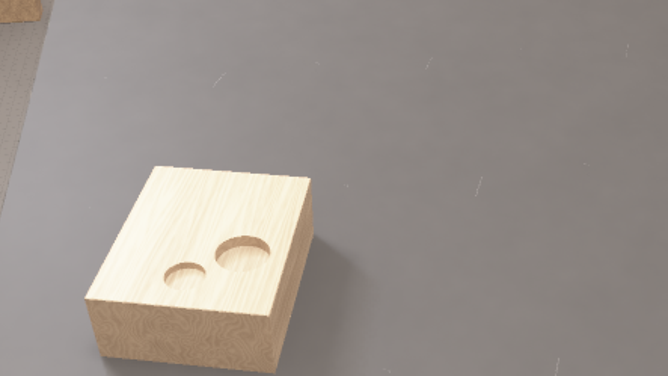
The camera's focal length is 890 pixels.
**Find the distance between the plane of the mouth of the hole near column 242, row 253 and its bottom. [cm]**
0.8

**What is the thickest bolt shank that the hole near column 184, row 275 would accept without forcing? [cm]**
2.6

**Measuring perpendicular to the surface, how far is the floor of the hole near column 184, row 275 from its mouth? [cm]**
0.5

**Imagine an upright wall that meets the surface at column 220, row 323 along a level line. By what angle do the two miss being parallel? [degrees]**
0

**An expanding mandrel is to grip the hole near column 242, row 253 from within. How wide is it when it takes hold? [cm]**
3.5

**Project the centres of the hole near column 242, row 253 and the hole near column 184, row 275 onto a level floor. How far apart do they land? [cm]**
3.9

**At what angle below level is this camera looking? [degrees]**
36

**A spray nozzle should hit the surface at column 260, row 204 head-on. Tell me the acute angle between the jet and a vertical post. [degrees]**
0

